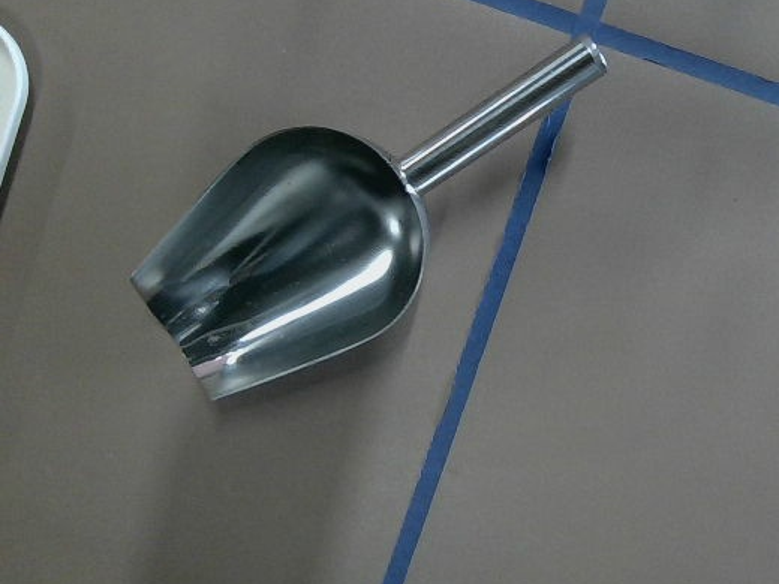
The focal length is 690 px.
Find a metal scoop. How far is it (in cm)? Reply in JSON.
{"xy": [291, 264], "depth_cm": 30.9}
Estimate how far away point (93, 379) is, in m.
0.341
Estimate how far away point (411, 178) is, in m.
0.290
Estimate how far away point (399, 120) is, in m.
0.332
